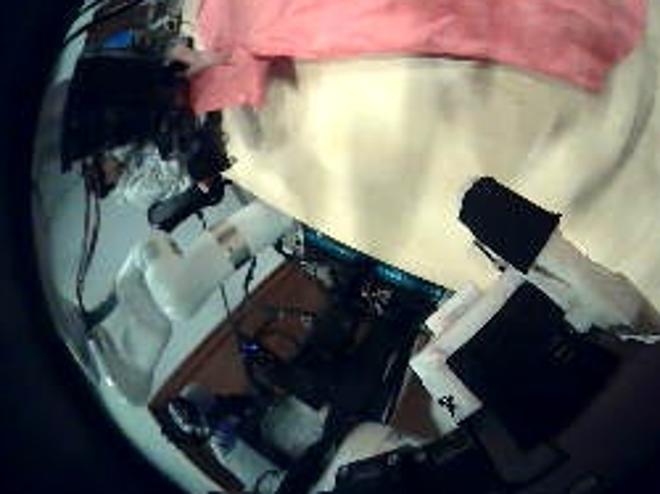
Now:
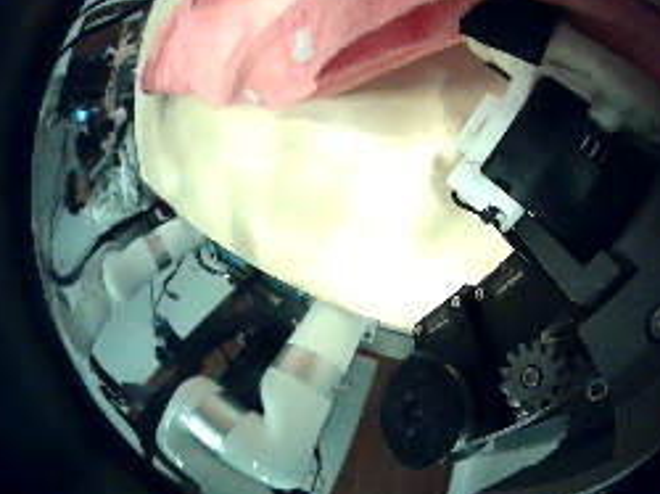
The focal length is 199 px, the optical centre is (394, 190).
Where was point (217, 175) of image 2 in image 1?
[375, 150]
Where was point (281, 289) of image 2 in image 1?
[403, 282]
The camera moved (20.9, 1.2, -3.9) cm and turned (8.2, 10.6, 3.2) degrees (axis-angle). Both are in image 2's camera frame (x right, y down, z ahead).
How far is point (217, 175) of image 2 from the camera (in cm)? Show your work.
In image 1: (375, 150)
Lens distortion: too large to triangulate
Depth by eye ~ 23.8 cm
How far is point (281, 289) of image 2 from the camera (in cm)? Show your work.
In image 1: (403, 282)
Lens distortion: too large to triangulate
Depth by eye ~ 36.7 cm
